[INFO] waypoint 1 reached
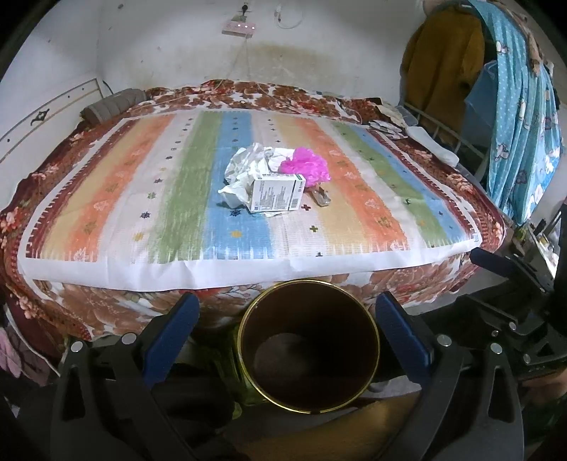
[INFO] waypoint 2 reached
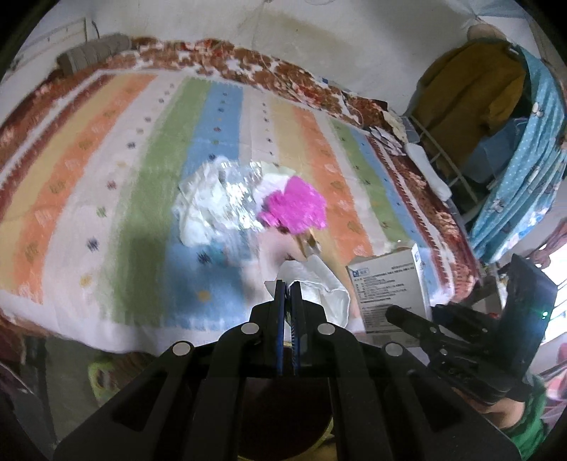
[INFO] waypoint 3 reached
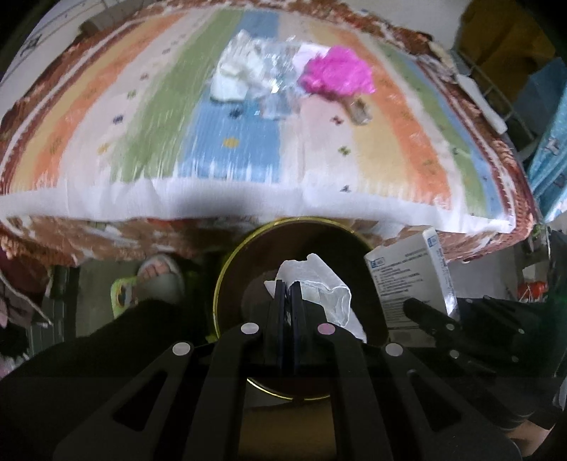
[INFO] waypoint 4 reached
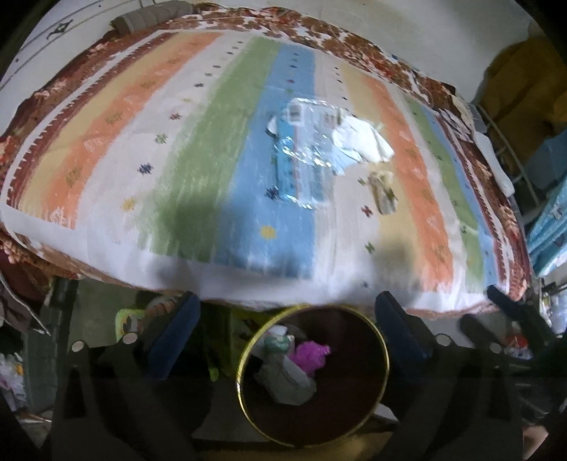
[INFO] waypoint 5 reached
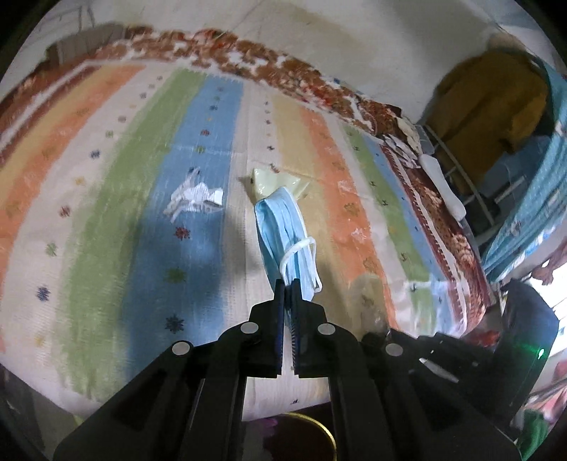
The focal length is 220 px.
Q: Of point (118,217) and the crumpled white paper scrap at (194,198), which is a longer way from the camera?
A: The crumpled white paper scrap at (194,198).
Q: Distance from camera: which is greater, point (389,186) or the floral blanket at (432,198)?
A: The floral blanket at (432,198).
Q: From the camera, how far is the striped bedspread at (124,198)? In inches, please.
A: About 9.6 inches.
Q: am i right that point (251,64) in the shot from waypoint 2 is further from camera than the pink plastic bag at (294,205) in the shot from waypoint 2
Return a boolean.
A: True
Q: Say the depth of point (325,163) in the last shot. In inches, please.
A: About 20.8 inches.
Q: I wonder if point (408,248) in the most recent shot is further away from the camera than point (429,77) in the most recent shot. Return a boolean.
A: False
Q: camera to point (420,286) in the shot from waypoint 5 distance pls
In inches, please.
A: About 17.7 inches.
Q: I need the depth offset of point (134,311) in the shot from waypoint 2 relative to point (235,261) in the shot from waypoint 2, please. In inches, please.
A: About -4.2 inches.
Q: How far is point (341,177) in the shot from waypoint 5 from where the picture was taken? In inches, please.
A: About 20.8 inches.
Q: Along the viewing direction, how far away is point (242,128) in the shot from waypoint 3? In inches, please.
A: About 10.0 inches.
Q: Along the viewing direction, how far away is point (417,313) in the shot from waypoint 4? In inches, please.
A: About 14.4 inches.
